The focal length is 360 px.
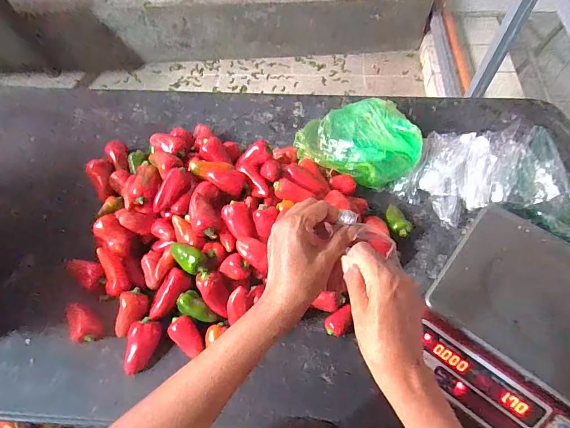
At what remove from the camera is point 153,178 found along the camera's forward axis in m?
0.722

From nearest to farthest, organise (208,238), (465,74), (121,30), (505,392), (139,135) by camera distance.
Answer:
(505,392)
(208,238)
(139,135)
(465,74)
(121,30)

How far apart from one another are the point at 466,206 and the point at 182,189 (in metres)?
0.547

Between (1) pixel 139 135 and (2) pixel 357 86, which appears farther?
(2) pixel 357 86

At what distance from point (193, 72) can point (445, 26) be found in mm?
1314

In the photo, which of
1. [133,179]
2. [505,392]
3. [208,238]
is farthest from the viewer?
[133,179]

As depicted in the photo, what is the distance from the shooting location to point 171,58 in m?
2.006

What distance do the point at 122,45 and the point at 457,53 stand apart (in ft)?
5.540

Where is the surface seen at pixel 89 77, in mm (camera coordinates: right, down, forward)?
(-1082, -751, 2010)

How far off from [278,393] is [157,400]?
325mm

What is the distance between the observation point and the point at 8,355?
636 mm

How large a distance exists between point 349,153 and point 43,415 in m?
0.712

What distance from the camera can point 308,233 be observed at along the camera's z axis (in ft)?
1.197

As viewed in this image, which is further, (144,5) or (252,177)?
(144,5)

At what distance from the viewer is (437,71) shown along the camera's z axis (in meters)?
1.761

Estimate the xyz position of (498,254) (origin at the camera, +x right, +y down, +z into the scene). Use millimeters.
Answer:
(339, 65, 576)

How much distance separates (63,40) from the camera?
190.9 cm

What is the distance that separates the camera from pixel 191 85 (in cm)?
198.7

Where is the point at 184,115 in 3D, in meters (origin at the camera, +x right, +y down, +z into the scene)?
(-0.249, -0.245, 0.904)

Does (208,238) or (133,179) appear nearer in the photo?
(208,238)

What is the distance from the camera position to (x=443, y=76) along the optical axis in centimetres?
173.9

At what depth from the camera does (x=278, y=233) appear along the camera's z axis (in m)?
0.376

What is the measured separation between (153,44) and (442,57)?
4.839 feet
